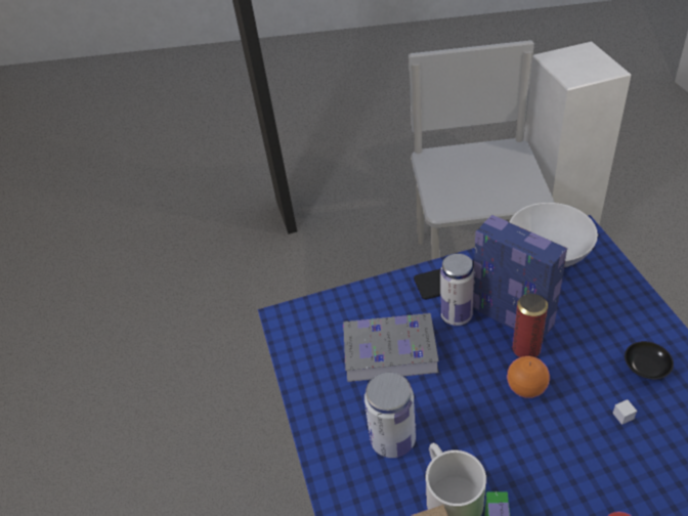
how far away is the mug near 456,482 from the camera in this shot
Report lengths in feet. 3.7 feet
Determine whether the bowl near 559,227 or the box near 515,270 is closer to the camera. the box
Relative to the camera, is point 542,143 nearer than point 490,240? no
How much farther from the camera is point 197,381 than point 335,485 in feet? 4.4 feet
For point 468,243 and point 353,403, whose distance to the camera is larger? point 468,243
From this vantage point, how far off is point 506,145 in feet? 8.3 feet
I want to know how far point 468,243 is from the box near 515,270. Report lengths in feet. 5.3 feet
